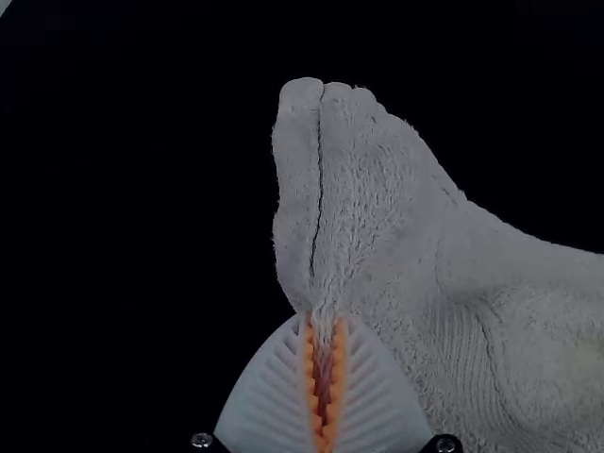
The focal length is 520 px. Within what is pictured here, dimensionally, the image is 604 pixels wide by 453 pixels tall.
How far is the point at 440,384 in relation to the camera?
0.14 m

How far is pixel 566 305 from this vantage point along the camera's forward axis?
14.7 cm

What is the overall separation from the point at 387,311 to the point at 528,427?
0.06 m

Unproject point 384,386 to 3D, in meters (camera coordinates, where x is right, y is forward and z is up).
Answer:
(0.012, 0.108, -0.033)

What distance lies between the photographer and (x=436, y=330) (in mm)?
145

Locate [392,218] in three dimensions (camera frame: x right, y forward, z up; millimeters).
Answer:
(18, 150, 5)

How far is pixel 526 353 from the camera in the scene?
140 mm

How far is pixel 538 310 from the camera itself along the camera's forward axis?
145 millimetres

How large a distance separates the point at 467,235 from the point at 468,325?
27 millimetres

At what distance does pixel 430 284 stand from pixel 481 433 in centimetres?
4.8

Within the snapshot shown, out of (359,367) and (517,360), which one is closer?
(359,367)

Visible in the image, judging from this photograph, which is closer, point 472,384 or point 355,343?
point 355,343

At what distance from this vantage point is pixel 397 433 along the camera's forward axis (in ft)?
0.33

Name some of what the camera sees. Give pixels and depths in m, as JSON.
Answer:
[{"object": "mat", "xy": [124, 208], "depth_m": 0.226}]

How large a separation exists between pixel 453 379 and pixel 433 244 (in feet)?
0.13

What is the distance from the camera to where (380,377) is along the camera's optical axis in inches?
4.35

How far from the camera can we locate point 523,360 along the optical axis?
0.456 feet
